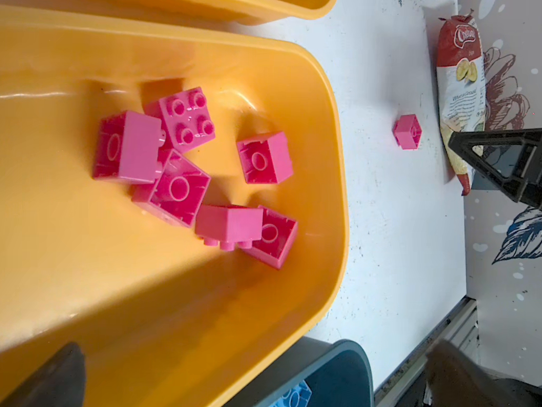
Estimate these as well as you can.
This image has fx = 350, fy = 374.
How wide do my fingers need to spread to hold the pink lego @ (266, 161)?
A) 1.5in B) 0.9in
A) 1.5in
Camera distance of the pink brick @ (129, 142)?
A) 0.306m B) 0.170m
B) 0.170m
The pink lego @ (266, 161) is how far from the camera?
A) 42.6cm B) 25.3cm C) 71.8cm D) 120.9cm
B) 25.3cm
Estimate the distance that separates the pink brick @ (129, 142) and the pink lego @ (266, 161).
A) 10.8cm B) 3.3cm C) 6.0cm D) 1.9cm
A) 10.8cm
